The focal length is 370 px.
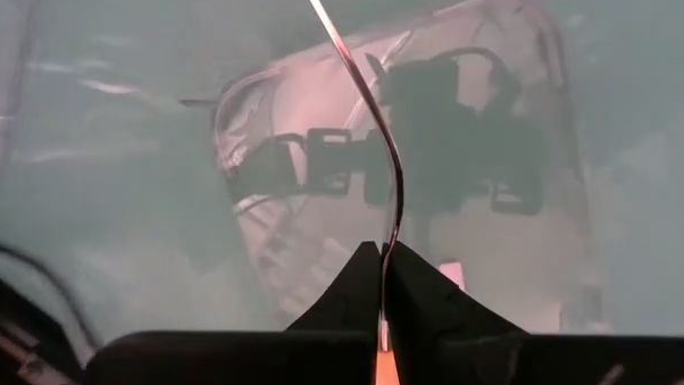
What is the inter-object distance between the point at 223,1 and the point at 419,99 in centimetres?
8.9

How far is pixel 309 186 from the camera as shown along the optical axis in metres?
0.163

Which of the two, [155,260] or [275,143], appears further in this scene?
[155,260]

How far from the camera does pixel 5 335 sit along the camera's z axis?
201 mm

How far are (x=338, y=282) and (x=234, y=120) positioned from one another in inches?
4.28

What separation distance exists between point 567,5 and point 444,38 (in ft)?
0.142

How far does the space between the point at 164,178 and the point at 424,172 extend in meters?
0.122

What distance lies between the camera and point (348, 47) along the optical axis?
14.5 centimetres

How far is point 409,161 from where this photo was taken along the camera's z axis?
153mm

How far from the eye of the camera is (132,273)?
194 mm

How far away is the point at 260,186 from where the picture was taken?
0.550 ft

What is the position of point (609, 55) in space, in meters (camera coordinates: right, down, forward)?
(0.097, -0.050, 0.131)

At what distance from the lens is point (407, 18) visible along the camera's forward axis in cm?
13.9

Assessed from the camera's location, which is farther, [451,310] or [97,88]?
[97,88]

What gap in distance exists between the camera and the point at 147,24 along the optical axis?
0.517 feet

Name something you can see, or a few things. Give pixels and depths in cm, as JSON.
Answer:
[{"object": "slim orange-handled fork", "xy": [399, 186], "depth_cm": 15.7}]

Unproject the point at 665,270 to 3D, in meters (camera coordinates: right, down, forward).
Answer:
(0.132, 0.032, 0.148)

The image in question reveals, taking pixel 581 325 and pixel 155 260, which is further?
pixel 155 260
